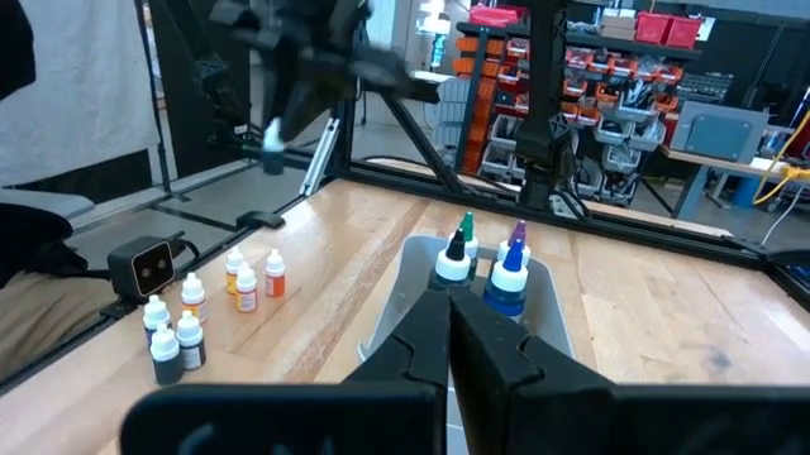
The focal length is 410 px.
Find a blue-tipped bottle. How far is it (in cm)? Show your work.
Position in the image: (504, 291)
Edges: (493, 269), (525, 283)
Size in pixels = sqrt((525 - 493)**2 + (283 - 269)**2) = 35 px
Real size ~ 2.8 cm
Depth = focal length * real size / size in pixels = 410 * 2.8 / 35 = 32.8 cm
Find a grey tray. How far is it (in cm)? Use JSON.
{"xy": [541, 317], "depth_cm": 35.4}
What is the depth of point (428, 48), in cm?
413.7
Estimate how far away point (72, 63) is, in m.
1.943
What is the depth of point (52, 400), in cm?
28.0
